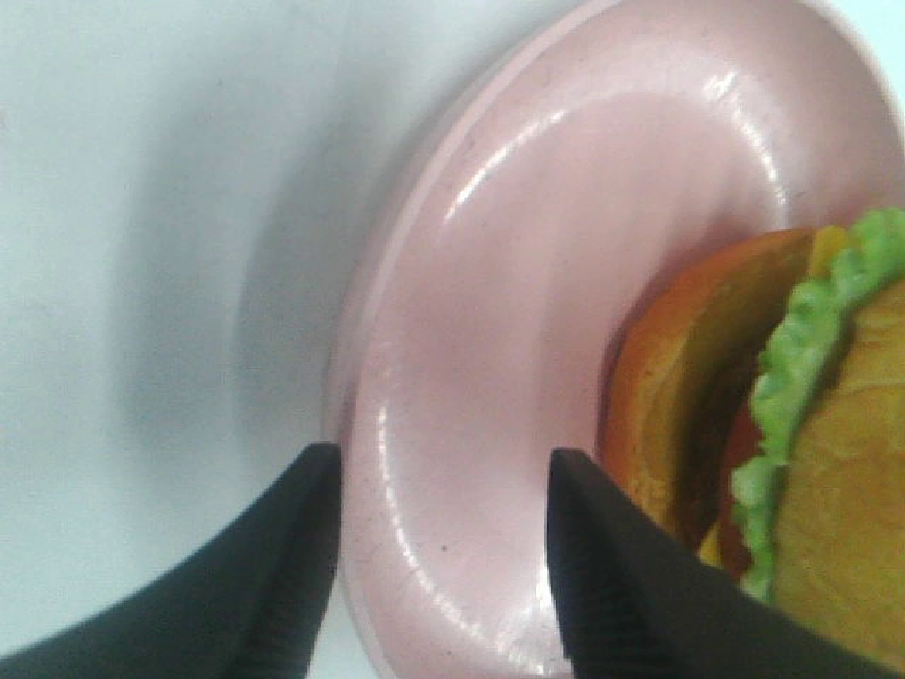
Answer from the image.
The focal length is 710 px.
Does the end effector need a leftward or rightward shift to align with the burger?
=> Right
From the tips of the fingers, how far forward along the approach axis is the burger? Report lengths in inches.
=> 1.2 inches
From the wrist camera view, is the pink plate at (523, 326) on the gripper's left side? Yes or no?
=> No
Advance the TCP 4 inches along its approach direction: would it remain short of the pink plate? Yes or no?
=> No
